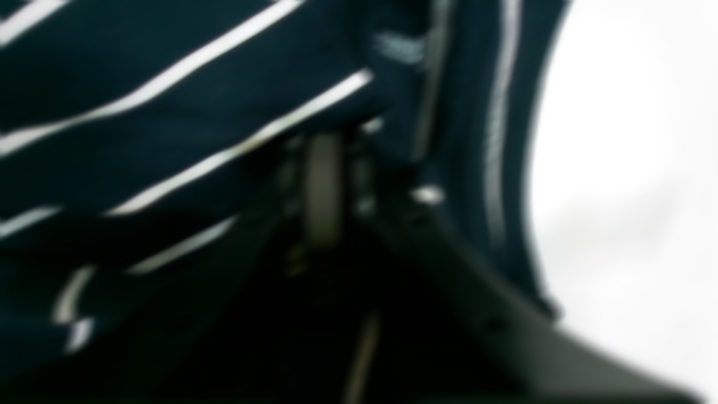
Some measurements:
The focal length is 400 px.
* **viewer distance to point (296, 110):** 11.5 cm.
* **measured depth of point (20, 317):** 11.9 cm.
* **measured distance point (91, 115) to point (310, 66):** 6.5 cm.
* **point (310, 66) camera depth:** 11.3 cm.
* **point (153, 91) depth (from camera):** 11.0 cm.
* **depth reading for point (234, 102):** 11.3 cm.
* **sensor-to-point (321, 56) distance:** 11.3 cm.
